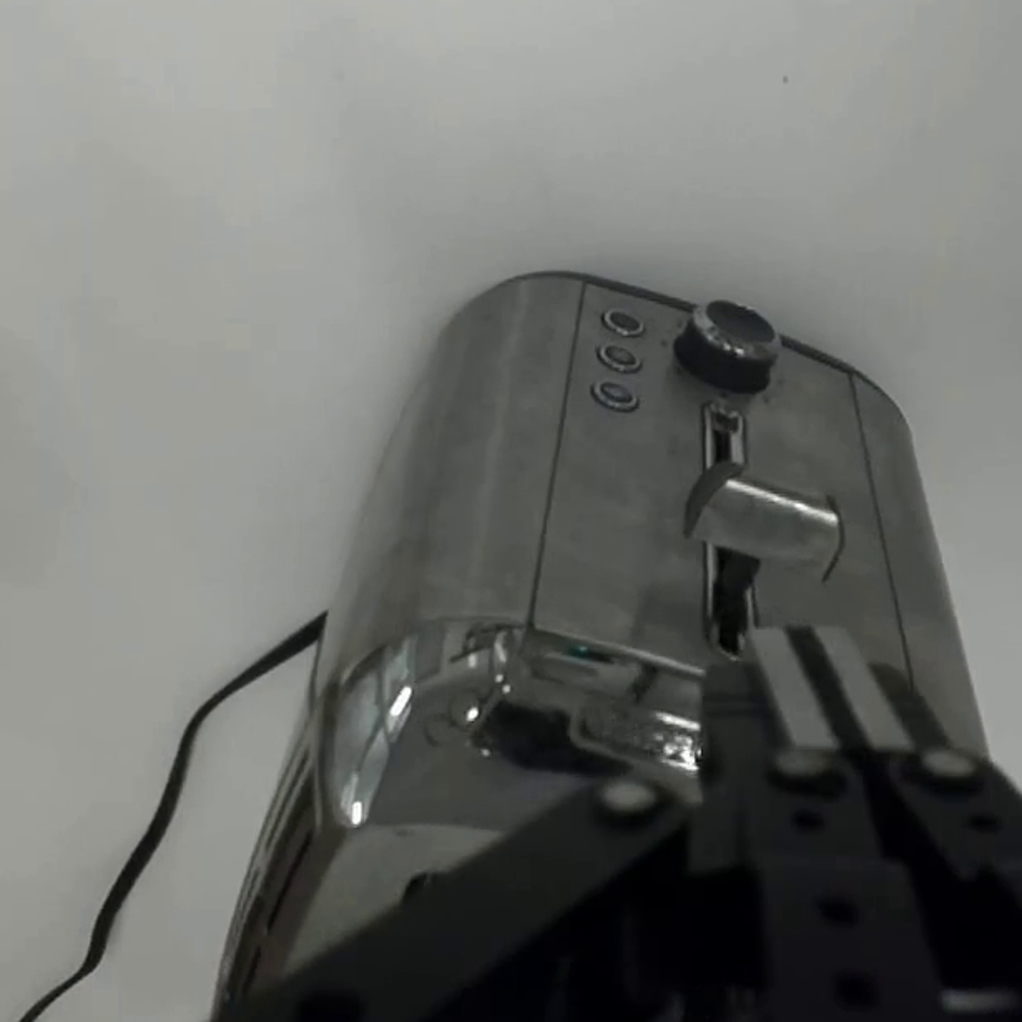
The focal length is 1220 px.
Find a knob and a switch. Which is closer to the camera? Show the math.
Knob: pixel (728, 348), depth ≈ 31.1 cm
Switch: pixel (771, 524), depth ≈ 25.3 cm
Depths: 25.3 < 31.1
Closer: switch
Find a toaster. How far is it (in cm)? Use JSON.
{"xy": [604, 559], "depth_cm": 24.7}
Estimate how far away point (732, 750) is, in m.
0.143
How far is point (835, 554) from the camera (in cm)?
26.4
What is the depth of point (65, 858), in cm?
50.9
